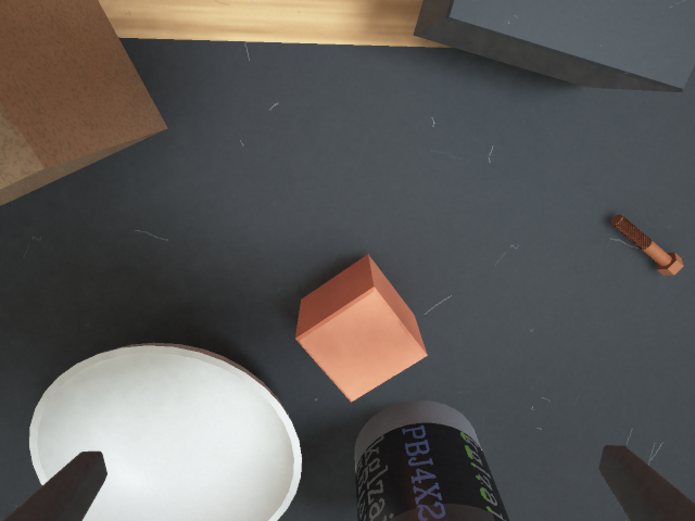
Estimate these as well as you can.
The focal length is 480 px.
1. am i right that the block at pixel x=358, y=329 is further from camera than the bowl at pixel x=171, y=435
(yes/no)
No.
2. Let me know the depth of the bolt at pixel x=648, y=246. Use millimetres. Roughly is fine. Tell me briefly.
184 mm.
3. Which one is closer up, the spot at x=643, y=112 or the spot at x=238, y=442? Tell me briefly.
The spot at x=643, y=112 is closest.
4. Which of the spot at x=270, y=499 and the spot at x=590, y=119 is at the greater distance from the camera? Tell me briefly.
The spot at x=270, y=499.
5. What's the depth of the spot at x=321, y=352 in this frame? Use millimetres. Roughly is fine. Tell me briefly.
166 mm, roughly.
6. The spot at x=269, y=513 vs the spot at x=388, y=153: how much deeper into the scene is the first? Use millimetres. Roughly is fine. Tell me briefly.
That's about 29 mm.
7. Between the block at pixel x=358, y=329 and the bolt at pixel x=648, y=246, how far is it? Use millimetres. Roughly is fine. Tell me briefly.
Just about 116 mm.
